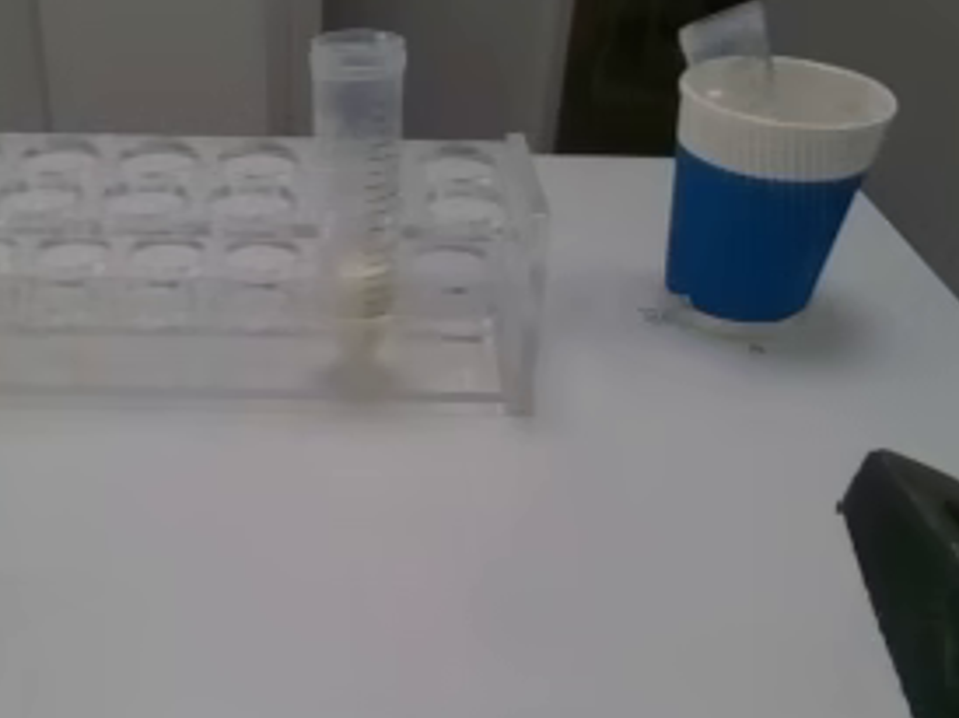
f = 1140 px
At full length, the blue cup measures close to 3.9 in.
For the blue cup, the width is 2.4 in.
